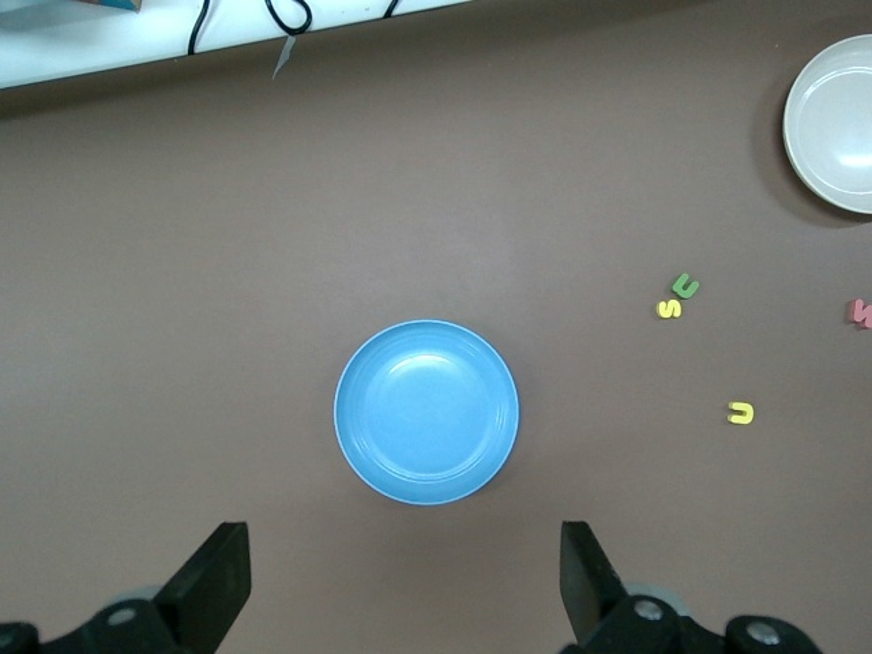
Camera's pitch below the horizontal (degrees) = 87
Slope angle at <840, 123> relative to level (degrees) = 1
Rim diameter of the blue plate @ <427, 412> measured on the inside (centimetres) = 19
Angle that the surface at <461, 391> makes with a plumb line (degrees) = 89
